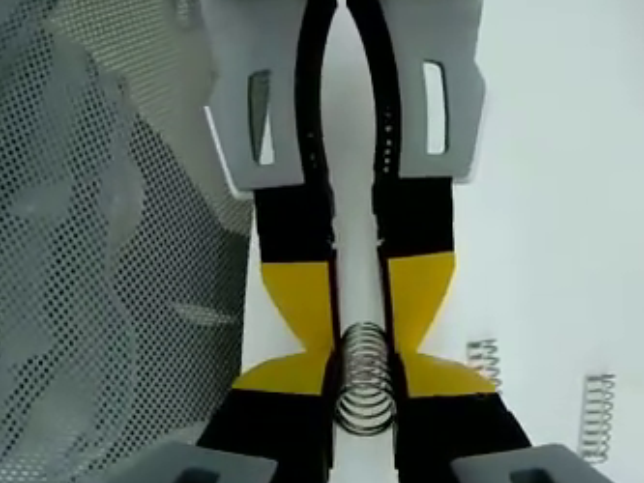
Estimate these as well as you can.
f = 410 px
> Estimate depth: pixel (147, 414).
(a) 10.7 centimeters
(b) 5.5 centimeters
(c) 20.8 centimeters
c
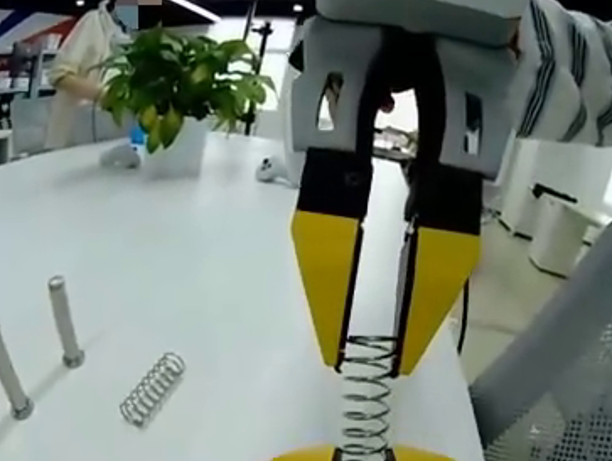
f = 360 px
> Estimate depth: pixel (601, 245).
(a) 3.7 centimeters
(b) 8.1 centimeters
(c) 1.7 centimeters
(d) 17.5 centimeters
d
